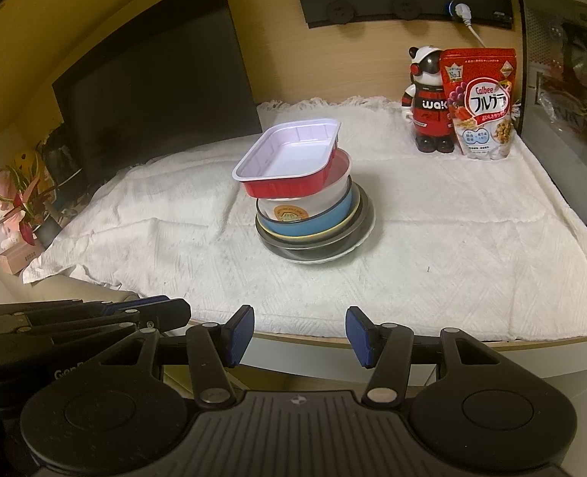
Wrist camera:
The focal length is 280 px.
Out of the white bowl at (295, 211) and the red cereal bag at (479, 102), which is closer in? Between the white bowl at (295, 211) and the red cereal bag at (479, 102), the one that comes first in depth is the white bowl.
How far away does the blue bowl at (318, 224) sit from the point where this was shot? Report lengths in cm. The blue bowl at (318, 224) appears at a camera distance of 37.1 centimetres.
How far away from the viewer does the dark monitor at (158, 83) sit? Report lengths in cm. The z-distance from the camera to the dark monitor at (158, 83) is 61.9 centimetres.
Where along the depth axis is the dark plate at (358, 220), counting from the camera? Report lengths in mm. Looking through the camera, the dark plate at (358, 220) is about 385 millimetres away.
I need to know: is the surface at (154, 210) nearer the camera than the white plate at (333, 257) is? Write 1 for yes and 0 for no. 0
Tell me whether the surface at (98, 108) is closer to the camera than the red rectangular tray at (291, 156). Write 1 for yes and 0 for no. 0
